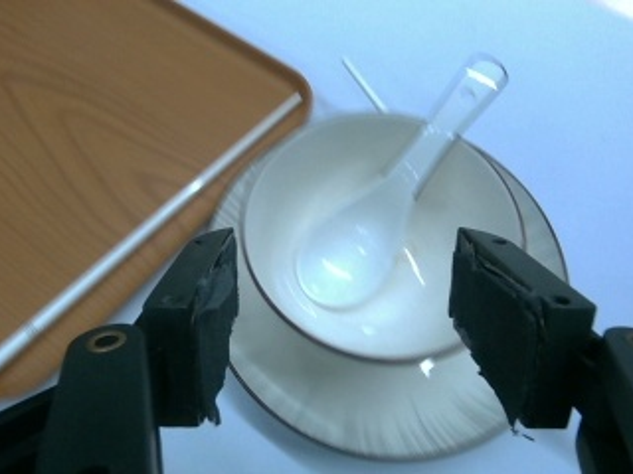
Which is closer to where the photo was taken from, the bowl at pixel (273, 236) or the thin stick at pixel (131, 241)? Reply in plain English.
the bowl

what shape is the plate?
the plate is round.

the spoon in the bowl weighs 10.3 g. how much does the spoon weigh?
10.3 g

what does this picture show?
a robot gripper is over a white bowl with a clear spoon in it, sitting on a plate next to a brown wood-look tray.

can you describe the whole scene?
a white bowl with a dark rim sits on a matching plate on a white surface, with a see-through spoon resting inside it. a brown tray with a wood-grain look is off to the left, with a thin white stick lying across its edge and another pale stick poking out behind the bowl. the black fingers of a gripper come in from both sides at the bottom.

Which is nearer to us in this shot, point (620, 222) or the spoon at pixel (374, 228)? Reply in plain English.
The closer one is the spoon at pixel (374, 228).

